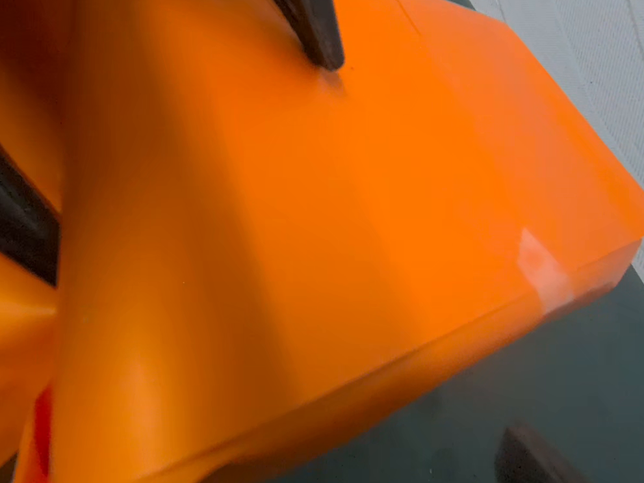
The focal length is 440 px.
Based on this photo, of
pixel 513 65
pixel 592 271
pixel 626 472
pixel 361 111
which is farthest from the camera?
pixel 626 472

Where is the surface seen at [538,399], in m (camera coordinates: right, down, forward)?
(0.117, 0.080, 0.263)

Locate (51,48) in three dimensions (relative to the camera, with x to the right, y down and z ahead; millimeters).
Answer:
(-61, -40, 89)

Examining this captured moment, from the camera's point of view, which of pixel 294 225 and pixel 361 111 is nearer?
pixel 294 225

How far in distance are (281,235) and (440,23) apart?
0.148 meters

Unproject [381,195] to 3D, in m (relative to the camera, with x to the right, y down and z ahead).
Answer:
(0.014, -0.011, 0.110)

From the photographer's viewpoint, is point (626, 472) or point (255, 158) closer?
point (255, 158)

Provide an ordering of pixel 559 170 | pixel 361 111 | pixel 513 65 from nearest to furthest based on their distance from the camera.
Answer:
pixel 361 111, pixel 559 170, pixel 513 65

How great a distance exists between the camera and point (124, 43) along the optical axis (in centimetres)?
8.5

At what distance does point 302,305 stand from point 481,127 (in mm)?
112

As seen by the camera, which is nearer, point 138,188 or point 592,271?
point 138,188

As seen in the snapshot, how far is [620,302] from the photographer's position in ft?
1.201

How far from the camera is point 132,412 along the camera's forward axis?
0.062 metres

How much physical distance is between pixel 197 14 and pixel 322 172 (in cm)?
4.6

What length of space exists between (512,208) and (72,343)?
129 millimetres

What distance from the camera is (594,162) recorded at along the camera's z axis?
0.211 metres

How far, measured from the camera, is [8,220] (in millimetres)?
84

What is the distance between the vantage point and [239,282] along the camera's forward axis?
7.5 cm

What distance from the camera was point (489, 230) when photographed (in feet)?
0.431

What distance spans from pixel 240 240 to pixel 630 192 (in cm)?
20.9

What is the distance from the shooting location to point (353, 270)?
0.093 m

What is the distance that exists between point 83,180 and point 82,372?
1.30 inches

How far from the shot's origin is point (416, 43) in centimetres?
16.7
